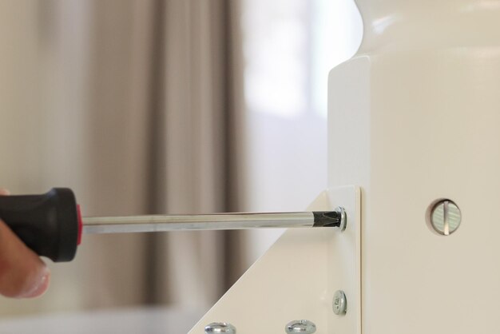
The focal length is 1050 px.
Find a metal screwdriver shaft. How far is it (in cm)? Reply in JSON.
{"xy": [212, 222], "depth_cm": 39.3}
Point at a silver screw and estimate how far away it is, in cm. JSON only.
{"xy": [445, 217], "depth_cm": 37.9}
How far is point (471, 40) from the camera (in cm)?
38.2
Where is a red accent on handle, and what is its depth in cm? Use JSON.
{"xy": [79, 224], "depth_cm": 33.4}
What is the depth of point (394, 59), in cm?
38.7
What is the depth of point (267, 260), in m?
0.427
